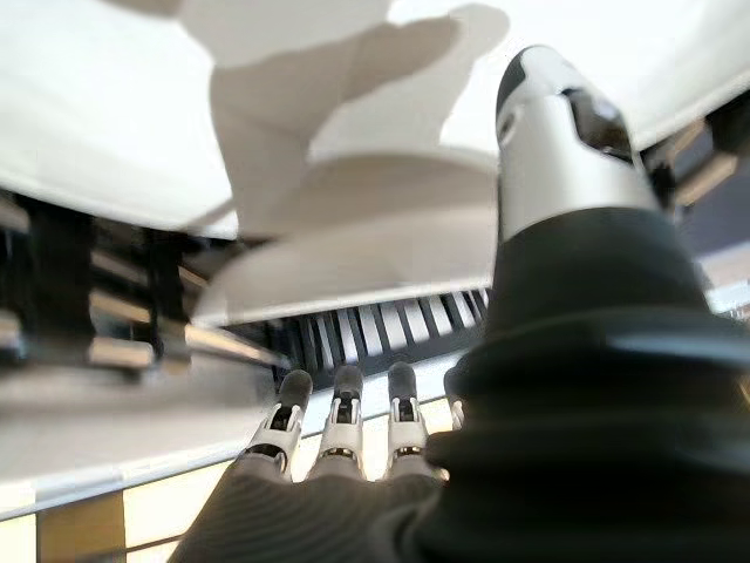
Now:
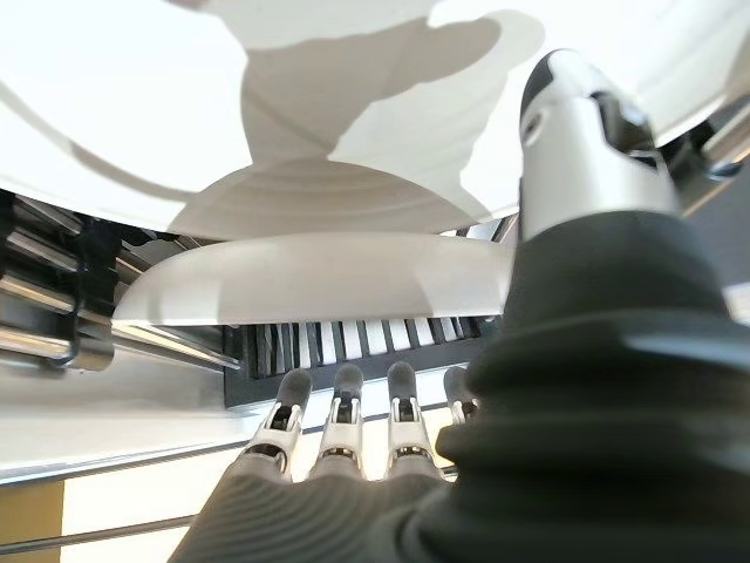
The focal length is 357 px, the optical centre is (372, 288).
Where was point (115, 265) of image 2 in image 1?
[179, 275]
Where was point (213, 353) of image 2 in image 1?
[265, 353]
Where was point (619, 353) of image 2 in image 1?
on the gripper
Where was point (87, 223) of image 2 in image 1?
[151, 239]
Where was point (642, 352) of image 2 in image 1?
on the gripper
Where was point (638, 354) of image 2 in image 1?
on the gripper
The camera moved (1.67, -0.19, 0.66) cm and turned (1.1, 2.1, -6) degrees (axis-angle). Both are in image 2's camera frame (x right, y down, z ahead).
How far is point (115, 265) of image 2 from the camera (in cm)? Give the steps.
Same point in image 1: (179, 275)
Lens distortion: small
With the camera's turn undone = (179, 275) rotated by (-1.1, -2.1, 6) degrees = (164, 260)
Disparity in x = 164 − 115 = 49 px
Pixels from centre = 164 − 372 = -208 px
Depth = (focal length × move right − pixels from centre × move ahead) / disparity = (357 × 1.67 − (-208) × 0.66) / 49 = (596.19 − (-137.28)) / 49 = 733.47 / 49 = 15.0 cm
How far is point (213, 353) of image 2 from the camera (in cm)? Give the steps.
Same point in image 1: (265, 353)
Lens distortion: small
With the camera's turn undone = (265, 353) rotated by (-1.1, -2.1, 6) degrees = (243, 348)
Disparity in x = 243 − 213 = 30 px
Pixels from centre = 243 − 372 = -129 px
Depth = (focal length × move right − pixels from centre × move ahead) / disparity = (357 × 1.67 − (-129) × 0.66) / 30 = (596.19 − (-85.14)) / 30 = 681.33 / 30 = 22.7 cm
